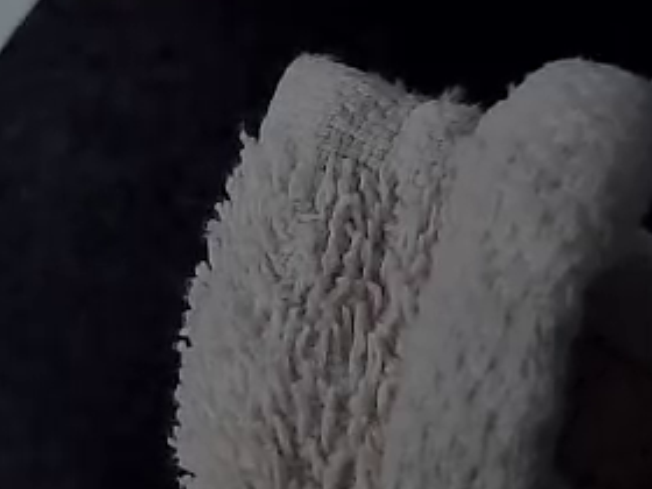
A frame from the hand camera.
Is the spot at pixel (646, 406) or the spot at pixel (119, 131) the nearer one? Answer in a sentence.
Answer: The spot at pixel (646, 406) is in front.
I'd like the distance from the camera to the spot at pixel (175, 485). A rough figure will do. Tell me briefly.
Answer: Estimated at 271mm.
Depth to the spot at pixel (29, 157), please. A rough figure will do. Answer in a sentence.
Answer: The camera is 354mm from the spot at pixel (29, 157).
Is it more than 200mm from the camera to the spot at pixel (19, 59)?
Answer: Yep.
